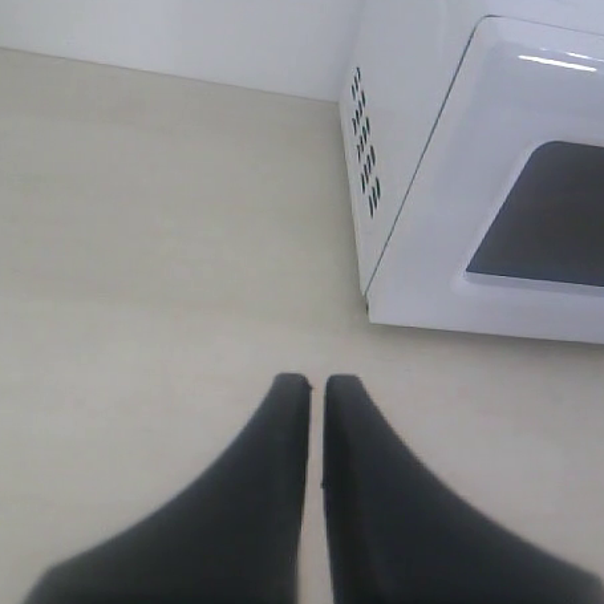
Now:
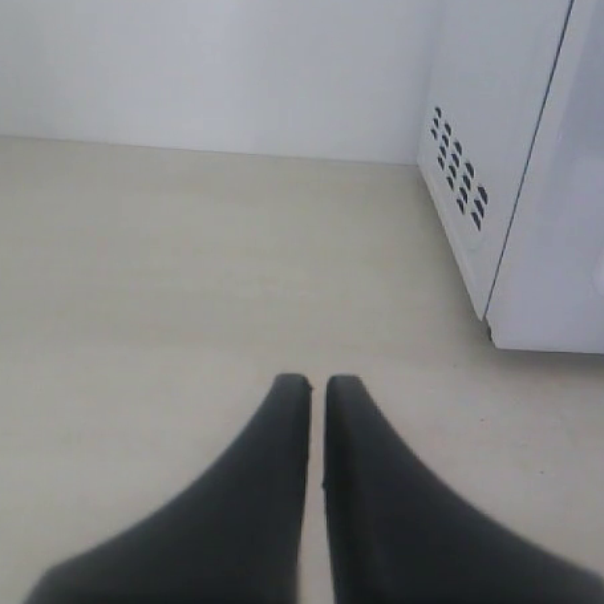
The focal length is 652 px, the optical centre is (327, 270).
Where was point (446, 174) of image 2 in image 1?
[357, 141]
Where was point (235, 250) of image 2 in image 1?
[156, 196]
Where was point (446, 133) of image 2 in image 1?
[361, 102]
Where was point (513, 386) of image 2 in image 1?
[379, 353]
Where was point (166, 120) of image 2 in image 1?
[92, 35]
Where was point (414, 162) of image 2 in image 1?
[336, 102]
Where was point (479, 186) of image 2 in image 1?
[377, 177]
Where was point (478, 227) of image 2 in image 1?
[371, 214]
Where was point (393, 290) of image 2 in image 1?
[296, 250]
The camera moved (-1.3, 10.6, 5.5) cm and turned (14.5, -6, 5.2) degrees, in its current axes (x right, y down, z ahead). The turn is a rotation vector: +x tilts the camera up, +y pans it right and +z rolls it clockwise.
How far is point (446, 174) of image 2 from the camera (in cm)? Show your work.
Match in image 1: (357, 141)
Lens distortion: small
With the camera's turn undone = (357, 141) rotated by (-14.5, 6, -5.2) degrees = (421, 302)
Shift in y = 302 - 174 = 128 px
Pixels from centre = 302 - 270 = 32 px
Depth = (focal length × move down - pixels from centre × move ahead) / shift = (652 × 10.6 - 32 × 5.5) / 128 = (6911.2 - 176) / 128 = 6735.2 / 128 = 52.6 cm
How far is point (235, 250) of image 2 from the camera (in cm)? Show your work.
Match in image 1: (156, 196)
Lens distortion: small
With the camera's turn undone = (156, 196) rotated by (-14.5, 6, -5.2) degrees = (228, 374)
Shift in y = 374 - 250 = 124 px
Pixels from centre = 374 - 270 = 104 px
Depth = (focal length × move down - pixels from centre × move ahead) / shift = (652 × 10.6 - 104 × 5.5) / 124 = (6911.2 - 572) / 124 = 6339.2 / 124 = 51.1 cm
